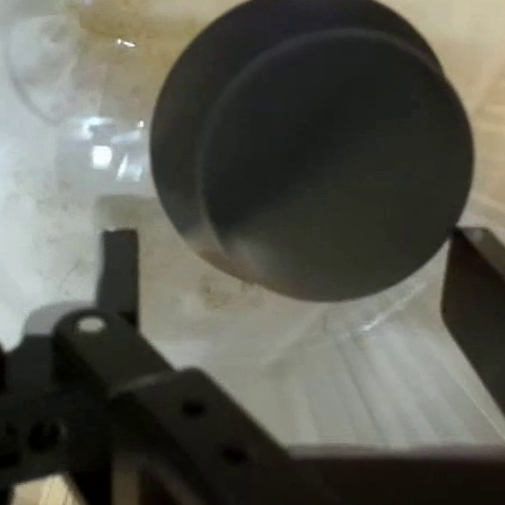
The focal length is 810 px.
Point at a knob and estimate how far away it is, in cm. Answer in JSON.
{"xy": [337, 164], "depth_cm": 14.8}
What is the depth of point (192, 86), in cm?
15.5
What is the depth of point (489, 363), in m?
0.150
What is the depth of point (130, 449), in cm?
9.5
